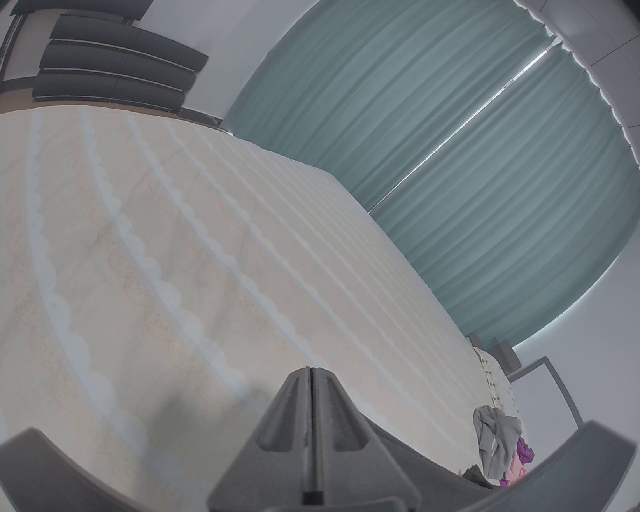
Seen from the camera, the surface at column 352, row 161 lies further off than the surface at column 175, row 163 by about 46.2 in.
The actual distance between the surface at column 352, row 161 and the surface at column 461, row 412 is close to 59.5 in.
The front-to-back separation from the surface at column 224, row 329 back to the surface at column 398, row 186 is 46.8 in.
